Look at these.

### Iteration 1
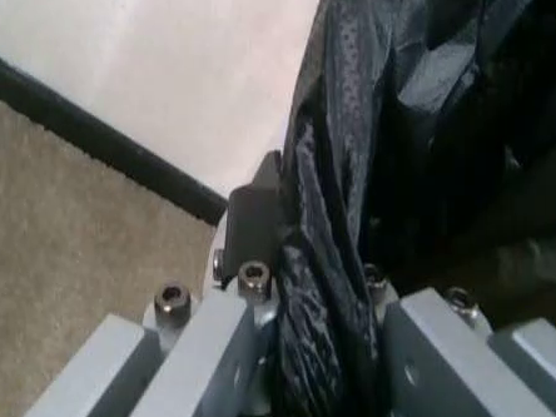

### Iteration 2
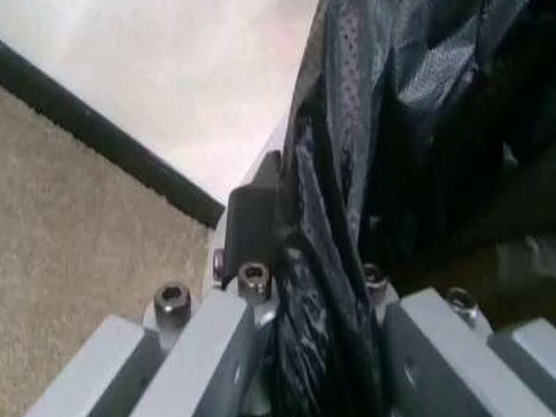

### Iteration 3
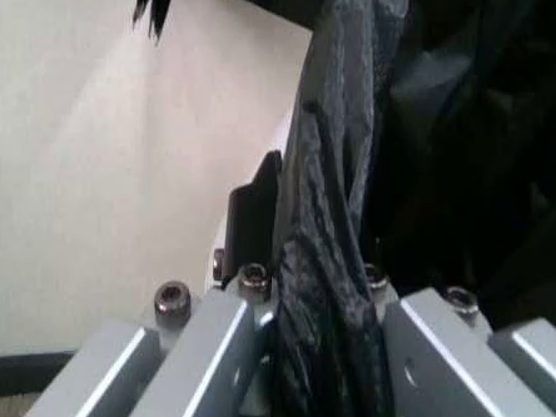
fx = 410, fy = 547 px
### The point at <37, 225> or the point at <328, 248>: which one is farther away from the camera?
point at <37, 225>

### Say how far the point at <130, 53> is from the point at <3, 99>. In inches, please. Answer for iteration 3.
4.2

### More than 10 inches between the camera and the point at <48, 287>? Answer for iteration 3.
Yes.

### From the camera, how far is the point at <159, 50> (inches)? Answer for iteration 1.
15.9

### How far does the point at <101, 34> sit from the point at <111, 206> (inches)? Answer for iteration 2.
7.5

